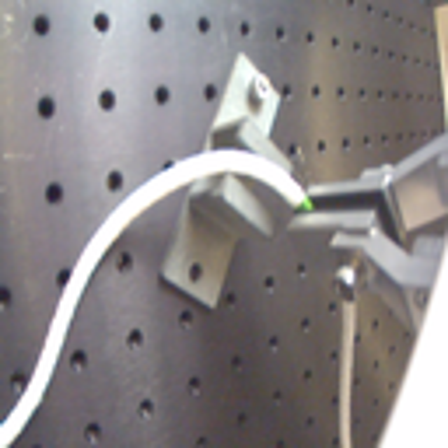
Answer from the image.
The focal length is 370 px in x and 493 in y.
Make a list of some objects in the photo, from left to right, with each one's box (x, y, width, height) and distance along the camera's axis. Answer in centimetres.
gray plastic bracket: [161, 56, 129, 252]; 14.8 cm
metal screw: [248, 74, 25, 31]; 17.5 cm

